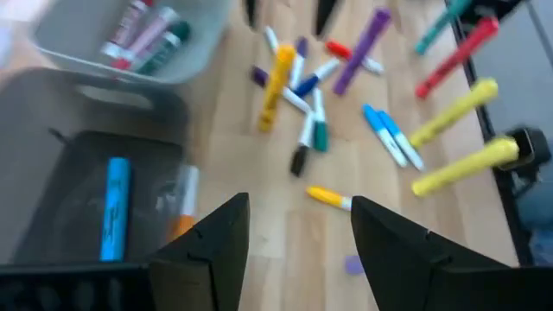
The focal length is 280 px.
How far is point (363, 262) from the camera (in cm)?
9.5
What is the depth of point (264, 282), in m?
0.26
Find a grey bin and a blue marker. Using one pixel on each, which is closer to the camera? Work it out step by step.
Grey bin: at (148, 34), depth ≈ 32.7 cm
Blue marker: at (112, 207), depth ≈ 24.6 cm
Compare the depths: 24.6 < 32.7
Closer to the camera: blue marker
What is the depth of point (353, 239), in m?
0.29
